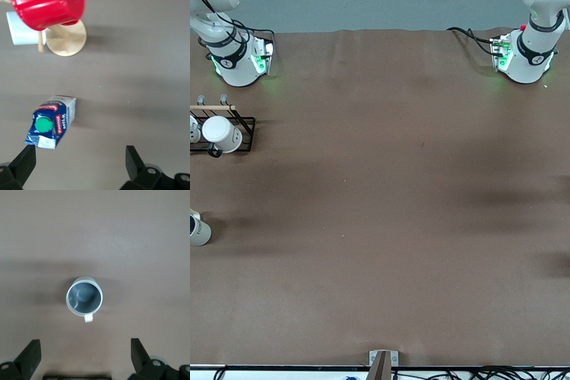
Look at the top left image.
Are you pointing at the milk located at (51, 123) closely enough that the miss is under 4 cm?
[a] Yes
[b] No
[b]

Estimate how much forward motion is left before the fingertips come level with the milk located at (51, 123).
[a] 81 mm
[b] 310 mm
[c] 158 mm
[c]

